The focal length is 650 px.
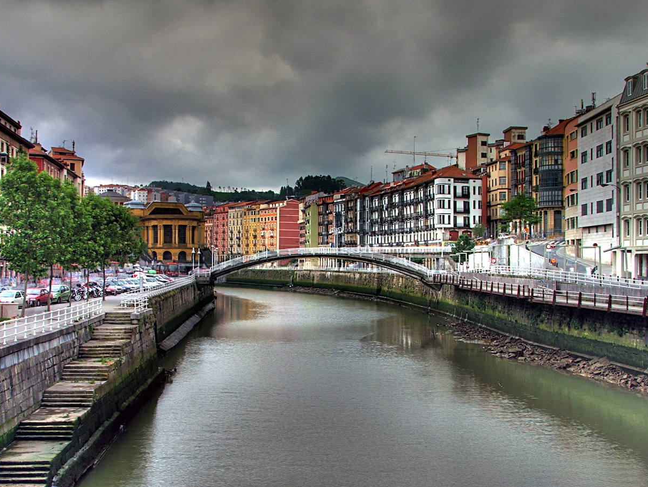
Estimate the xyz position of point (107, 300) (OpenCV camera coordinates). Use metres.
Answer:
(-14.40, 3.81, 42.70)

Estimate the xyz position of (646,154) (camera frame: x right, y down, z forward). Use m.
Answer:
(23.07, -6.39, 47.01)

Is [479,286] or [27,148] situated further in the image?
[27,148]

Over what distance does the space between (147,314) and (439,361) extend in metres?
17.5

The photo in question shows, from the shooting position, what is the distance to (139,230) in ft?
207

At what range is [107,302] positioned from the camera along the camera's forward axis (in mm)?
41057

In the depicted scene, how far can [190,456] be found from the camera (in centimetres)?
2103

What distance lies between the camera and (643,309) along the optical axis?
29008 mm

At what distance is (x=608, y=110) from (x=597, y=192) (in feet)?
23.1

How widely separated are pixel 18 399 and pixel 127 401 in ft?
23.9

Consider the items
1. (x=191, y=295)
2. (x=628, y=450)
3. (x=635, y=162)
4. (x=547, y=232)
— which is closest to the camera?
(x=628, y=450)

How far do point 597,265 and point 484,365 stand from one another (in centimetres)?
2284

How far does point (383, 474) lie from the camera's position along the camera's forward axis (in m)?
19.7

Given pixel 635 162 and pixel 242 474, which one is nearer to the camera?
pixel 242 474

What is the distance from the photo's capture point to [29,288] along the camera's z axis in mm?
43101

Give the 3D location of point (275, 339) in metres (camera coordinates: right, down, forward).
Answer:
(-3.62, 7.17, 48.18)

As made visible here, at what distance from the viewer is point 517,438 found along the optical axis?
77.0 ft

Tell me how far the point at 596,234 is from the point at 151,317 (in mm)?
40395

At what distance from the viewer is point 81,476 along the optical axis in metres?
18.5

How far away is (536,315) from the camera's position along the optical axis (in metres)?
42.0

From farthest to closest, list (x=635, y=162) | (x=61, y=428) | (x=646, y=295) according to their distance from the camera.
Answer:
(x=635, y=162) > (x=646, y=295) > (x=61, y=428)

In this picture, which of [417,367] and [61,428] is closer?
[61,428]

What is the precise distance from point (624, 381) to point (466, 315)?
2793 cm
